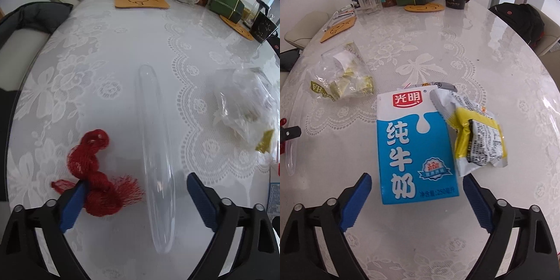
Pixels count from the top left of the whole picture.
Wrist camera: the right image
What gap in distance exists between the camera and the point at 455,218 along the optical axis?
0.128 meters

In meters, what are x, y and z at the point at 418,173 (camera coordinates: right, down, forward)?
(-0.001, 0.027, 0.104)

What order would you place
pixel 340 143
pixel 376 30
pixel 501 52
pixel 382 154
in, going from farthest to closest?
pixel 376 30
pixel 501 52
pixel 340 143
pixel 382 154

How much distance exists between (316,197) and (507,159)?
0.904 ft

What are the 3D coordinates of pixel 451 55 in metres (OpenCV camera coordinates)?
(0.055, -0.148, 0.194)

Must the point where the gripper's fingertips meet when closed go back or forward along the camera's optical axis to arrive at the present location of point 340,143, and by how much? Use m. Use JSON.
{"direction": "forward", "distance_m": 0.031}

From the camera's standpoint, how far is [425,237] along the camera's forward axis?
123 mm

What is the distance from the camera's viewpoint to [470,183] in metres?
0.096

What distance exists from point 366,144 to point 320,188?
103mm

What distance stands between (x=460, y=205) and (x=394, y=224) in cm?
7.8

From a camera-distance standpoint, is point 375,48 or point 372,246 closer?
point 372,246

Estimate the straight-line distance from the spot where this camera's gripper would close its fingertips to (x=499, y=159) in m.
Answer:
0.093

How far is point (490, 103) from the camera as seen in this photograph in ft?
0.538

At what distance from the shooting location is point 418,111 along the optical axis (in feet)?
0.392

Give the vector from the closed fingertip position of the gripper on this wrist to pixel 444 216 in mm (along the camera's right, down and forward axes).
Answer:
(29, 49, 1)

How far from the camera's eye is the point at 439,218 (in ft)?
0.425

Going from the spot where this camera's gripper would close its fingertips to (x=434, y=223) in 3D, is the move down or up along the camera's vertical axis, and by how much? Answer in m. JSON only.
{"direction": "down", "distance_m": 0.057}

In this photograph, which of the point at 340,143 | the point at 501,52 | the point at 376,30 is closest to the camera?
the point at 340,143

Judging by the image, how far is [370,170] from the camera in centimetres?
14.9

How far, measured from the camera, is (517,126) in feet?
0.502

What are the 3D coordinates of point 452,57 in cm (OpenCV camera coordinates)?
(5.7, -14.3, 19.2)

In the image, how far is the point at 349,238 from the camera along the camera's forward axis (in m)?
0.123

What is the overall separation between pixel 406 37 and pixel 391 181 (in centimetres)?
27.4

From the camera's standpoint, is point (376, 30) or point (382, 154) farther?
point (376, 30)

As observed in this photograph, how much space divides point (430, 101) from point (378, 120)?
0.052m

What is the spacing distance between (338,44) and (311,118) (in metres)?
0.233
